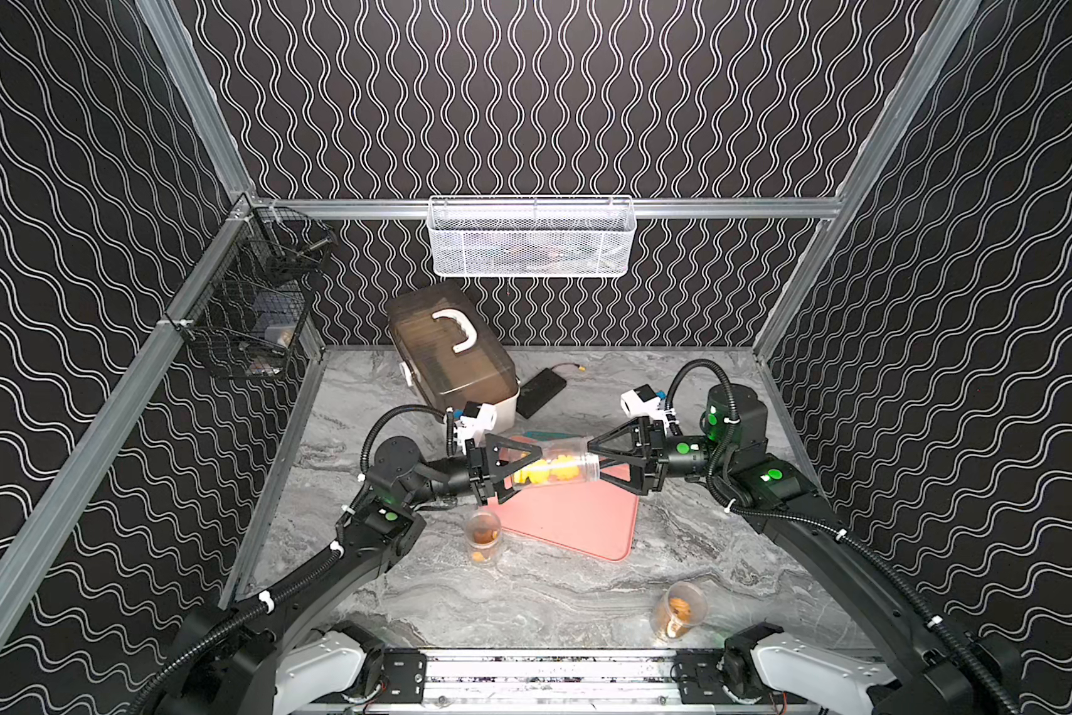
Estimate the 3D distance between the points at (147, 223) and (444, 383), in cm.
55.2
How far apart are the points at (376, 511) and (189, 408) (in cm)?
42.3
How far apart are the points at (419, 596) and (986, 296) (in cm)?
99.1
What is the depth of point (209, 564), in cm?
83.8
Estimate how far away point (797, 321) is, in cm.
113.3
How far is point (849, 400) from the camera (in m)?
0.93
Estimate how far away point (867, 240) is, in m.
0.90
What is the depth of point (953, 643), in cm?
40.6
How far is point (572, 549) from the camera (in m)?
0.89
